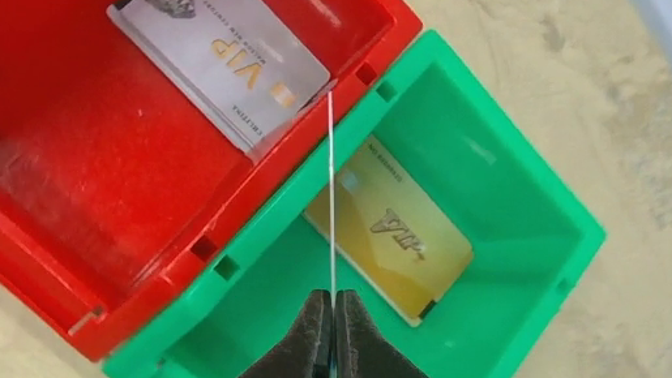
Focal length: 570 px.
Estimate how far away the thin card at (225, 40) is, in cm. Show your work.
Physical size ≈ 5.7 cm
Edges: (178, 85), (264, 3)
Apparent size = √((264 − 178)² + (85 − 3)²) = 119 px
Distance from the camera = focal length × physical size ÷ apparent size = 570 × 5.7 ÷ 119 = 27.3 cm
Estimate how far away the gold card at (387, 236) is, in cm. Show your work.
Physical size ≈ 5.5 cm
Edges: (354, 267), (430, 198)
Apparent size = √((430 − 354)² + (267 − 198)²) = 103 px
Distance from the camera = focal length × physical size ÷ apparent size = 570 × 5.5 ÷ 103 = 30.4 cm
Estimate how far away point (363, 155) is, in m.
0.285
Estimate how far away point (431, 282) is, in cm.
29.5
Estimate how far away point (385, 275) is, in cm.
28.6
